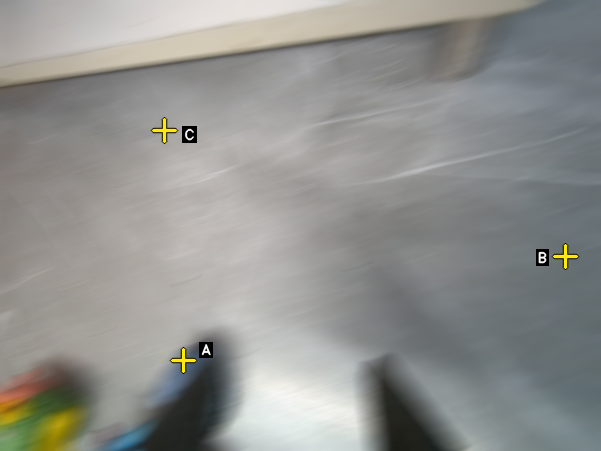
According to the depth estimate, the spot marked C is 21.0 centimetres from the camera.
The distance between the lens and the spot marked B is 13.0 centimetres.
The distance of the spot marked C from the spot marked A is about 15.9 centimetres.
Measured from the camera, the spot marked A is 15.7 centimetres away.
